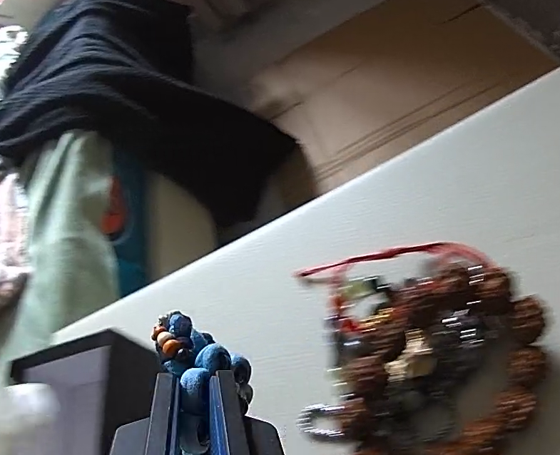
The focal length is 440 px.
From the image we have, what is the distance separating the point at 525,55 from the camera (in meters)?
0.780

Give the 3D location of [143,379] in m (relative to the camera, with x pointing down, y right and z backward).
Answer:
(0.080, -0.070, -0.214)

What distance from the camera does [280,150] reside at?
93.4 cm

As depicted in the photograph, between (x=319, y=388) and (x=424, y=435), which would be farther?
(x=319, y=388)

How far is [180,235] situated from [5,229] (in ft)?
0.916

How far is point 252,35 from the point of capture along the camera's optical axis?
1.360 m

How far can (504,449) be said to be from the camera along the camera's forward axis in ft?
0.476

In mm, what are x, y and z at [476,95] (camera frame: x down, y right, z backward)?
(-268, 404, -797)

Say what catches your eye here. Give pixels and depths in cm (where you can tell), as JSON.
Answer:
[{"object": "white table", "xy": [541, 184], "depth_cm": 19.4}, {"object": "red cord", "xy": [392, 251]}, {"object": "blue bead bracelet", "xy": [195, 355]}, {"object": "box", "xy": [77, 369], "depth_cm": 21.5}]

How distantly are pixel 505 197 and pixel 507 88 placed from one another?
0.713 m

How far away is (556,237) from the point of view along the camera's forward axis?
17.8cm

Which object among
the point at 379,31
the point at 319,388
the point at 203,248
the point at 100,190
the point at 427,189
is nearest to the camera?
the point at 319,388

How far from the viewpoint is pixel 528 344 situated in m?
0.148

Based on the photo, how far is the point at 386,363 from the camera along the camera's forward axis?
168mm

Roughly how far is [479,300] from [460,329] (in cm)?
1.6

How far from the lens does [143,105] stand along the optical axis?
677mm

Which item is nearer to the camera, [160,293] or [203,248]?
[160,293]
